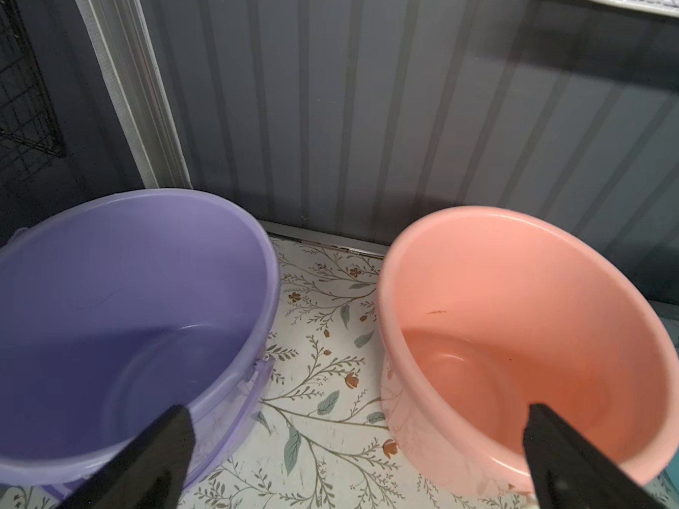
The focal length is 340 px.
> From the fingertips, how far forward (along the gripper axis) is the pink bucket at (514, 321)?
229 mm
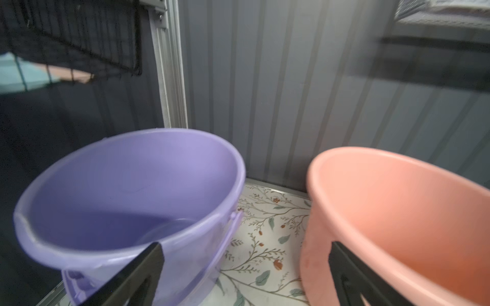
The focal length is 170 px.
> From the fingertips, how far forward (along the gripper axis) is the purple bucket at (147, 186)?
175 mm
